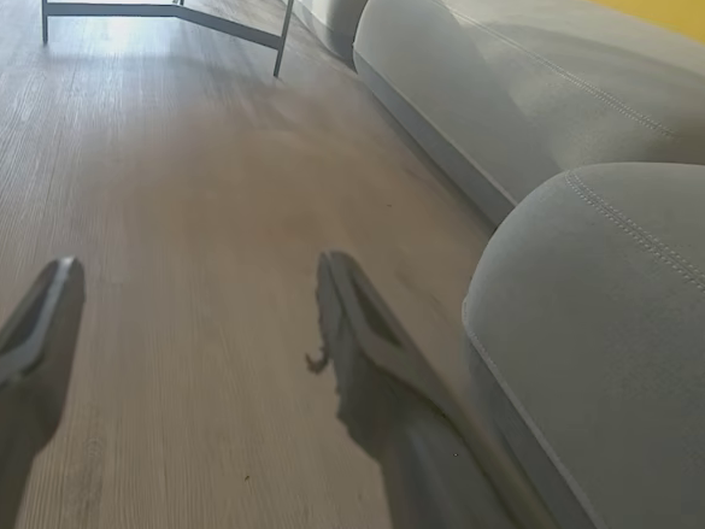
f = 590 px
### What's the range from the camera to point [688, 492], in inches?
It's roughly 20.7in from the lens.

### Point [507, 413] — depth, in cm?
It's about 71.6cm away.

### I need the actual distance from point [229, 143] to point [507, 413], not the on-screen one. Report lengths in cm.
84.3cm or so.

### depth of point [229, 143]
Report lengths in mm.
Approximately 1294mm.

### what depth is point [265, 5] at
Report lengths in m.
I'd estimate 2.371m.

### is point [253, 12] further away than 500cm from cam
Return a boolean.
False

